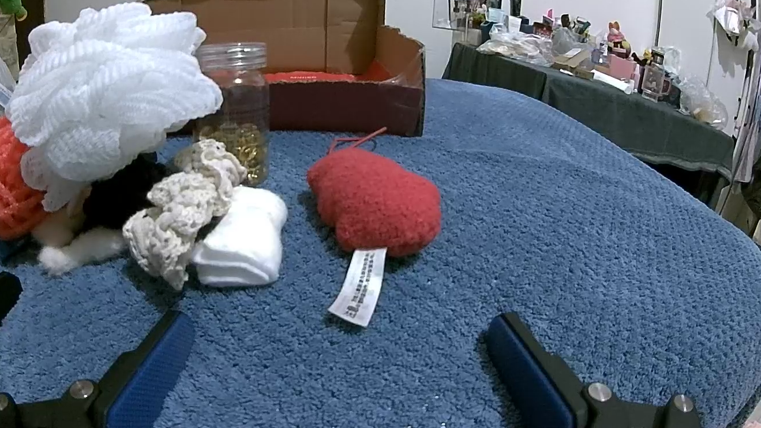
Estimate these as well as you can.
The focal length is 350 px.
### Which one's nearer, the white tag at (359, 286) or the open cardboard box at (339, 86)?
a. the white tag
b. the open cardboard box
a. the white tag

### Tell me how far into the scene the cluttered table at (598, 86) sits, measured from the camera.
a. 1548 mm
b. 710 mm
b. 710 mm

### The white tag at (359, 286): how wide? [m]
0.013 m

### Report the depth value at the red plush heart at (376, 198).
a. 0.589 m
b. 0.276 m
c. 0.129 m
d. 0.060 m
c. 0.129 m

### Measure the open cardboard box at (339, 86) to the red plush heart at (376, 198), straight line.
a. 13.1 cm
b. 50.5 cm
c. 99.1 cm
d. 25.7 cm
a. 13.1 cm

